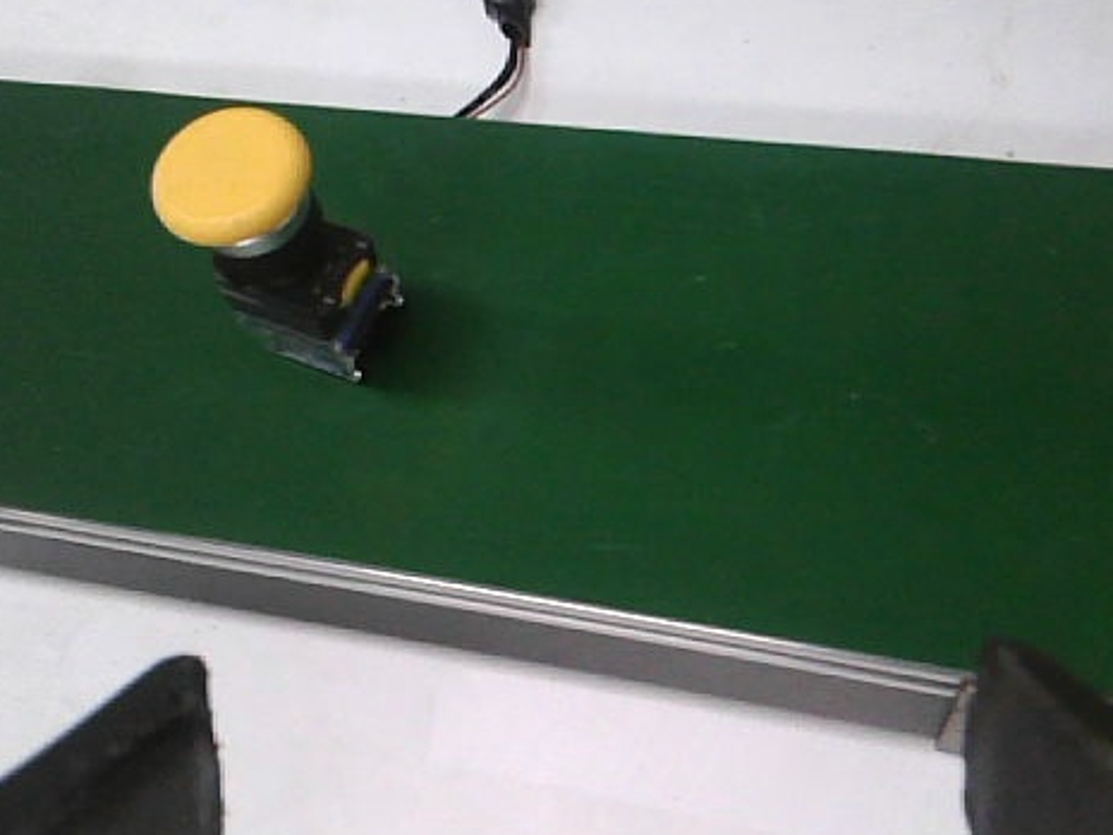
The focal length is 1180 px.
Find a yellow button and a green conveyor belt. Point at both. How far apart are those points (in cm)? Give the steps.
Yellow button: pixel (230, 175), depth: about 26.0 cm
Green conveyor belt: pixel (870, 403), depth: about 30.6 cm
Gap in the image plane: about 15.9 cm
Depth gap = 30.6 - 26.0 = 4.6 cm
Straight-line distance = sqrt(gap in the image plane^2 + depth gap^2) = sqrt(15.9^2 + 4.6^2) = 16.6 cm
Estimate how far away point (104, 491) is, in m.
0.329
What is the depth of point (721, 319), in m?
0.323
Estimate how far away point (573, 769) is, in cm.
34.6
